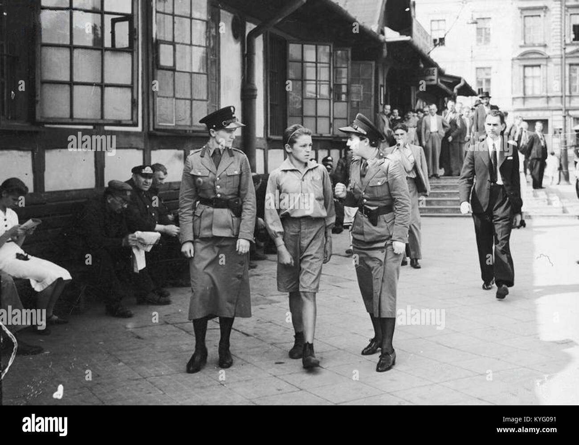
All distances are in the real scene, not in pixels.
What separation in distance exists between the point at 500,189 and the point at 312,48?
7183 mm

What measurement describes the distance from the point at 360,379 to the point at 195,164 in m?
2.07

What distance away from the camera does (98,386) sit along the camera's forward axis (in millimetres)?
5145

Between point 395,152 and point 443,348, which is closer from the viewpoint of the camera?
point 443,348

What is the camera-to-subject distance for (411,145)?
10.2m

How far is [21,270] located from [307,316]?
102 inches

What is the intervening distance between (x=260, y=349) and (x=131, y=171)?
340cm

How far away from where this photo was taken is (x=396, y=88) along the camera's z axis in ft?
81.4

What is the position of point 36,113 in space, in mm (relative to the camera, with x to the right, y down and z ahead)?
(-2535, -1090, 7414)

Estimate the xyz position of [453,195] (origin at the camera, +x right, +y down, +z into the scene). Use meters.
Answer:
(4.06, -0.66, 18.28)

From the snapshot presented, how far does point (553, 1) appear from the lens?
51375 mm

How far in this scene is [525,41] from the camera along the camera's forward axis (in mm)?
52562

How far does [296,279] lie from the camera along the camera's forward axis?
581cm

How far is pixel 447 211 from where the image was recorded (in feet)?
58.3

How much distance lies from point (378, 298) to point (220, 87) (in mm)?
6213

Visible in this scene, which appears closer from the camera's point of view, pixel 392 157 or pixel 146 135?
pixel 392 157

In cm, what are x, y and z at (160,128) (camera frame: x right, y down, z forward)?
(-161, -117, 922)

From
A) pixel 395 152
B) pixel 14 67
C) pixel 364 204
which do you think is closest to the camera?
pixel 364 204

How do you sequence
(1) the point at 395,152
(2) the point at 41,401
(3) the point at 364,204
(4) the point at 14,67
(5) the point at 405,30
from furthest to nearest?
(5) the point at 405,30
(1) the point at 395,152
(4) the point at 14,67
(3) the point at 364,204
(2) the point at 41,401

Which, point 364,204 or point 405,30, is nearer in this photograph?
point 364,204

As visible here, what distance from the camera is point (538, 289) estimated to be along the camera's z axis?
28.6ft

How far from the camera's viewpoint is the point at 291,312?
19.9 feet
